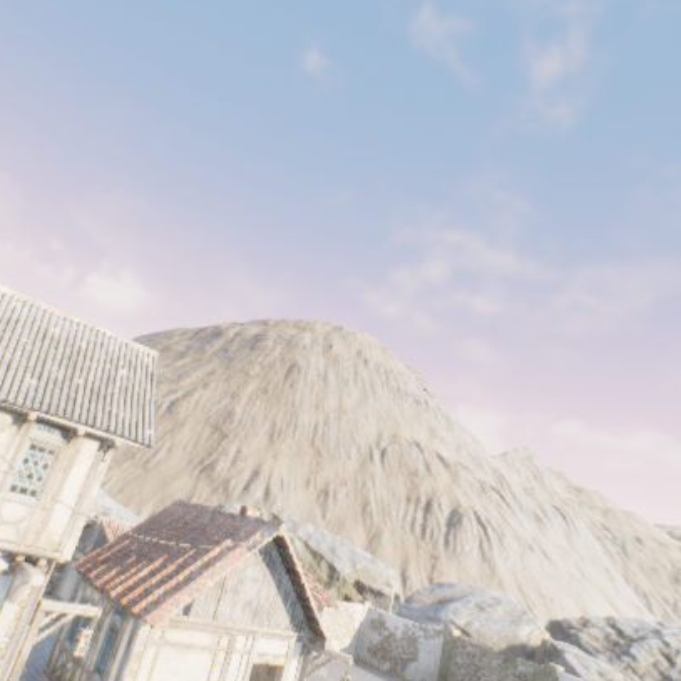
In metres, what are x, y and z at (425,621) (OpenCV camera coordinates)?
(5.32, 17.48, 34.24)

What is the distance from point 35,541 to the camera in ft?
41.8

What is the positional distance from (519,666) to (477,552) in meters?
33.7

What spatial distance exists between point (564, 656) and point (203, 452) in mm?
47569

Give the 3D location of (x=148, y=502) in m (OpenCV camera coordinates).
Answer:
(-20.20, 17.00, 57.00)

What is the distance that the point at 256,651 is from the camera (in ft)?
54.2

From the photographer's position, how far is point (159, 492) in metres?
58.9

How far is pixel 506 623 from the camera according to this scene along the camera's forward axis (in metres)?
33.3

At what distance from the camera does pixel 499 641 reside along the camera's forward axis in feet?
106

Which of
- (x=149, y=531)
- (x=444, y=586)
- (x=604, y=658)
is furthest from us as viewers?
(x=444, y=586)

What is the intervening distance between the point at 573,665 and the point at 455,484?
45.7 metres

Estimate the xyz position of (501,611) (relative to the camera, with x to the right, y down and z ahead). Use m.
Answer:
(10.22, 17.20, 34.94)

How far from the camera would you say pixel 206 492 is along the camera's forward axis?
5973 centimetres

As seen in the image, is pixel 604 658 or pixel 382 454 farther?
pixel 382 454

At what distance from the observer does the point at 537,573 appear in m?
63.8

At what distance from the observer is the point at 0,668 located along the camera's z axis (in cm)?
1255

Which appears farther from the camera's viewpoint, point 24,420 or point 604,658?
point 604,658

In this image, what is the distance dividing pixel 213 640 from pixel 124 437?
21.7ft

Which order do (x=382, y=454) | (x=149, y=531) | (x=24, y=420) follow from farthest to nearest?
(x=382, y=454)
(x=149, y=531)
(x=24, y=420)

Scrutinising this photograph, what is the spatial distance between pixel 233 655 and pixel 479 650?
1913 centimetres

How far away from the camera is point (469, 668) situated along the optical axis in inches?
1179

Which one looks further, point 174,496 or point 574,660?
point 174,496

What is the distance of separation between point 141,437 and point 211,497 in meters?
47.6
